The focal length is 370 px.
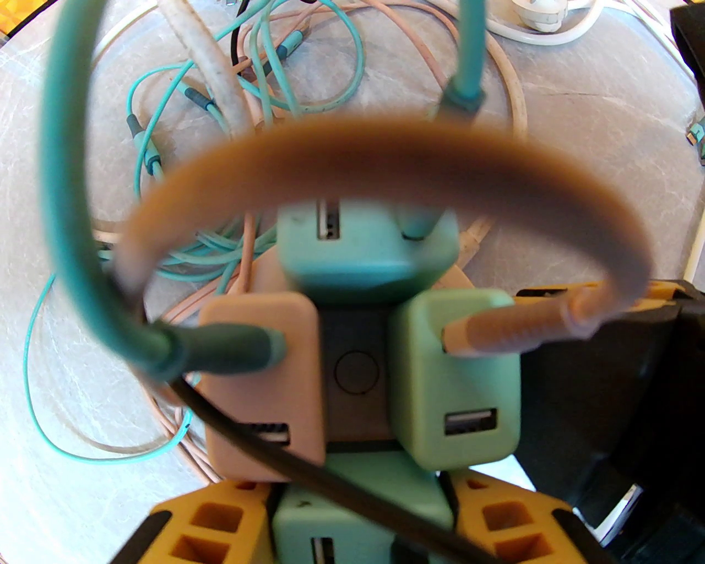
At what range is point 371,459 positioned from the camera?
88 millimetres

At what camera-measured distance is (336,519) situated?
0.215ft

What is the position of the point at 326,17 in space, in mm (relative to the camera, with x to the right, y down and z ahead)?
(-14, -151, 156)

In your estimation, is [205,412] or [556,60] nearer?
[205,412]

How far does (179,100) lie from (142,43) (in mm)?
75

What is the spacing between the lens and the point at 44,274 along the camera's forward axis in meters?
0.164

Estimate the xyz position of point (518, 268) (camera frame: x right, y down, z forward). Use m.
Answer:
(0.073, -0.012, 0.150)

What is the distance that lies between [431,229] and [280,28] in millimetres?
169

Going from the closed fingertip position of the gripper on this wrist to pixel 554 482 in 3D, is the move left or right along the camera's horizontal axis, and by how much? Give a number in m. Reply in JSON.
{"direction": "right", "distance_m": 0.057}

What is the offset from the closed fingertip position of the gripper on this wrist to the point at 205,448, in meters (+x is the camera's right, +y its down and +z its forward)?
(-0.065, 0.028, 0.065)

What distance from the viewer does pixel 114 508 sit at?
0.160 metres

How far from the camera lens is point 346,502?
0.204 ft

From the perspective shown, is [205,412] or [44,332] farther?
[44,332]

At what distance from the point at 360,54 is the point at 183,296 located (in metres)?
0.145

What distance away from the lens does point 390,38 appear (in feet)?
0.507

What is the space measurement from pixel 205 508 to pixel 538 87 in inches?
8.59

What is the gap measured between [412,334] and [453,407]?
1.7 centimetres

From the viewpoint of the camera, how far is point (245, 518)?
0.204 ft

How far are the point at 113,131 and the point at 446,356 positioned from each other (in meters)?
0.211

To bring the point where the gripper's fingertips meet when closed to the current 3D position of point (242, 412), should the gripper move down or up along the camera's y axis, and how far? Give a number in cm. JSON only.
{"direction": "up", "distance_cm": 2.2}

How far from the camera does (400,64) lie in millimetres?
154

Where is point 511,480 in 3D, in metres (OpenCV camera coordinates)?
(0.077, 0.089, 0.148)

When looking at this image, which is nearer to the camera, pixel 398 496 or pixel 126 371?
pixel 398 496

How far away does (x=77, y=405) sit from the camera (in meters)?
0.162

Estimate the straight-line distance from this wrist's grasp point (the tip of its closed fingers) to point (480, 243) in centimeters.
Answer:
10.8
